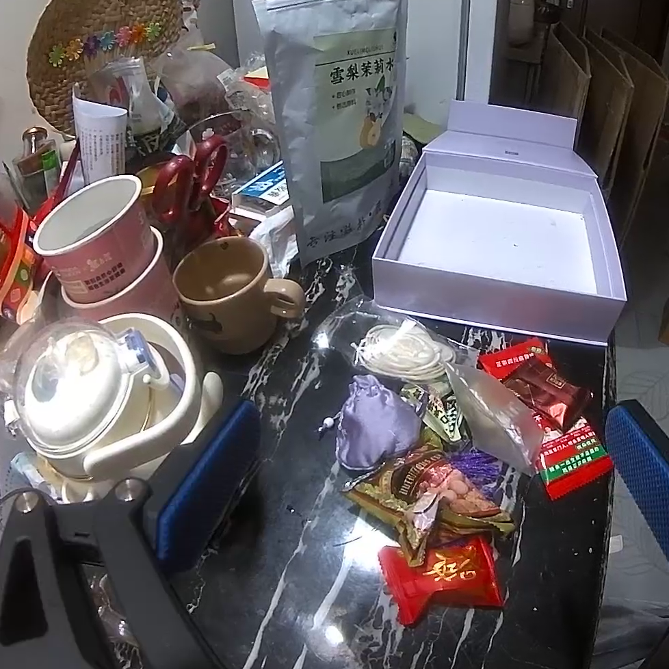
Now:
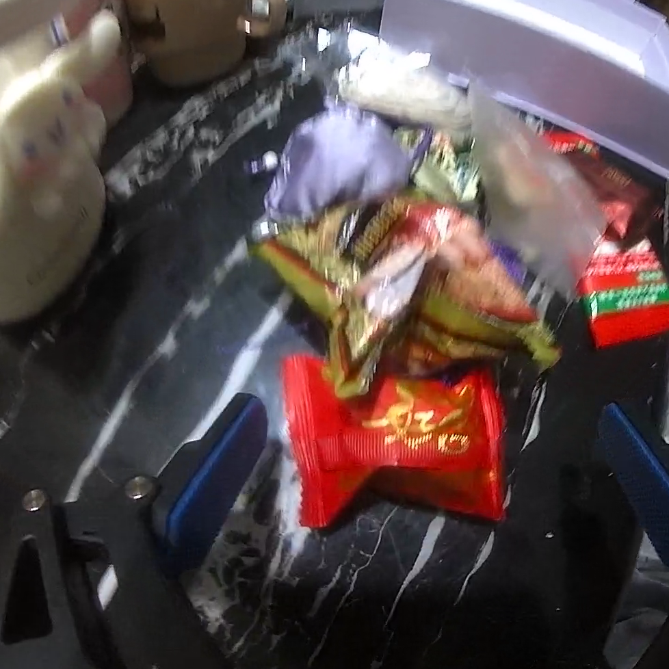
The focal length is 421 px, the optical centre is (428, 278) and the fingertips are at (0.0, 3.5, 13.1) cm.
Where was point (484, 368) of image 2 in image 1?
[480, 534]
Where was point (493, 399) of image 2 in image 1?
[488, 547]
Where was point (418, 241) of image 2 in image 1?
[433, 486]
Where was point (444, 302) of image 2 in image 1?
[451, 514]
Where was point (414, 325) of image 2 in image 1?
[439, 523]
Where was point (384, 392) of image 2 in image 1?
[430, 558]
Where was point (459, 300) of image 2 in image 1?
[458, 513]
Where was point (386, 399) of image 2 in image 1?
[431, 561]
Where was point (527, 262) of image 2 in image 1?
[500, 460]
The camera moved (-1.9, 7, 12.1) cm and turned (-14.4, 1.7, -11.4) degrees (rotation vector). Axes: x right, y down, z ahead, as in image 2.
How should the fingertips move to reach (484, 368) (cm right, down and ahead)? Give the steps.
In image 1: (480, 534)
Lens distortion: large, but it mostly cancels out here
Without the rotation = (480, 534) rotated by (14.4, -1.7, 11.4) degrees = (426, 409)
Disparity in x = 426 - 484 = -58 px
Pixels from centre = 426 - 428 = -2 px
Depth = (focal length * move right - pixels from centre * move ahead) / disparity = (421 * (-1.9) - (-2) * 12.1) / (-58) = (-799.9 - (-24.2)) / (-58) = -775.7 / (-58) = 13.4 cm
Right of the camera = (x - centre x) * depth / focal length = (484 - 428) * 13.4 / 421 = 1.8 cm
Down from the camera = (y - centre y) * depth / focal length = (368 - 278) * 13.4 / 421 = 2.9 cm
From the fingertips = (right, down, depth) - fingertips = (1.8, 2.9, 13.4) - (0.0, 3.5, 13.1) = (1.8, -0.6, 0.3) cm
If I closed now, would that point be between the fingertips? yes
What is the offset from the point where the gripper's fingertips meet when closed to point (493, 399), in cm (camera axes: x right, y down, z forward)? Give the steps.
In image 1: (488, 547)
Lens distortion: large, but it mostly cancels out here
Without the rotation = (488, 547) rotated by (14.4, -1.7, 11.4) degrees = (431, 421)
Disparity in x = 431 - 493 = -62 px
Pixels from centre = 431 - 428 = 3 px
Depth = (focal length * move right - pixels from centre * move ahead) / disparity = (421 * (-1.9) - 3 * 12.1) / (-62) = (-799.9 - 36.3) / (-62) = -836.2 / (-62) = 13.5 cm
Right of the camera = (x - centre x) * depth / focal length = (493 - 428) * 13.5 / 421 = 2.1 cm
Down from the camera = (y - centre y) * depth / focal length = (399 - 278) * 13.5 / 421 = 3.9 cm
From the fingertips = (right, down, depth) - fingertips = (2.1, 3.9, 13.5) - (0.0, 3.5, 13.1) = (2.1, 0.4, 0.4) cm
If I closed now, would that point be between the fingertips? maybe
